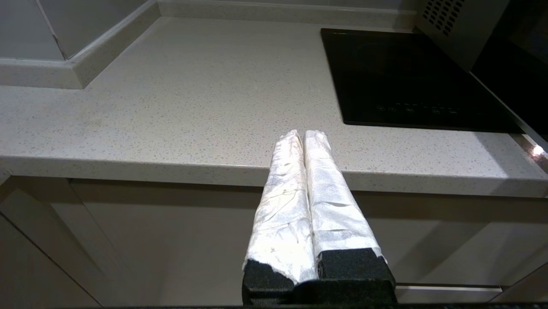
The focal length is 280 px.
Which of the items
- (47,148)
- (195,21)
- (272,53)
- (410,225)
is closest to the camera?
(47,148)

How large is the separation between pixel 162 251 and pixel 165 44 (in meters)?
0.49

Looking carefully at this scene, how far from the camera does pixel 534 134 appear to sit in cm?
41.8

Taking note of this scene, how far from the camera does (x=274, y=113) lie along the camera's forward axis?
48.1cm

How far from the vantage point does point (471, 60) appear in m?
0.57

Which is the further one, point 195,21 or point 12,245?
point 195,21

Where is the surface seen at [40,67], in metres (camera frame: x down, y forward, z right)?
(-0.165, 0.505, -0.430)

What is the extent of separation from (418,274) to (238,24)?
80.6 centimetres

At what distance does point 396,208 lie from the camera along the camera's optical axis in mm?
476

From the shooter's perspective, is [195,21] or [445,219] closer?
[445,219]

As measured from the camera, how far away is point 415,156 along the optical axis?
0.41m

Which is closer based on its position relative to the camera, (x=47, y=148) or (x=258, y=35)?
(x=47, y=148)

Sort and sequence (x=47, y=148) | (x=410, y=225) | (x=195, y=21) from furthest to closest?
(x=195, y=21) > (x=410, y=225) > (x=47, y=148)

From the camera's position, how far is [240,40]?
71.5 cm

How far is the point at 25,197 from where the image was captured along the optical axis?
0.51 meters

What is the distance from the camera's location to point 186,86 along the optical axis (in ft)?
1.77

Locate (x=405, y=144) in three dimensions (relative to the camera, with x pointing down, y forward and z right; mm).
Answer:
(-20, 428, 200)

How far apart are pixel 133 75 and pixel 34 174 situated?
253 millimetres

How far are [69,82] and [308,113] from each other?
45.1cm

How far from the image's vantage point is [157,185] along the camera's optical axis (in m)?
0.46

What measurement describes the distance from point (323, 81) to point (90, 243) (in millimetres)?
614

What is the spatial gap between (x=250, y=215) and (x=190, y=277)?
321 mm

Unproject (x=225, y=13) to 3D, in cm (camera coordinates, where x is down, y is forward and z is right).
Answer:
(-43.5, 83.7, -15.0)
